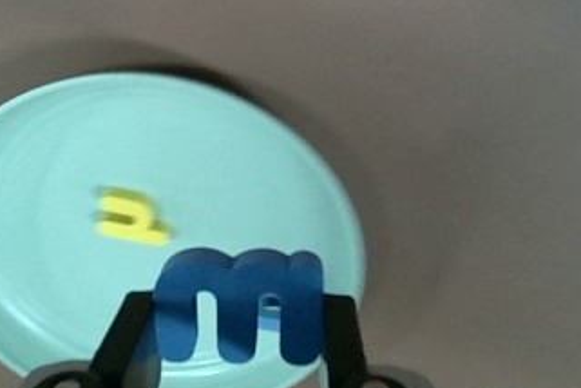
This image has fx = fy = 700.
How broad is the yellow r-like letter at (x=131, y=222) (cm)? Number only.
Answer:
3.0
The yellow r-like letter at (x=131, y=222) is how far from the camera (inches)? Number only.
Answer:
13.2
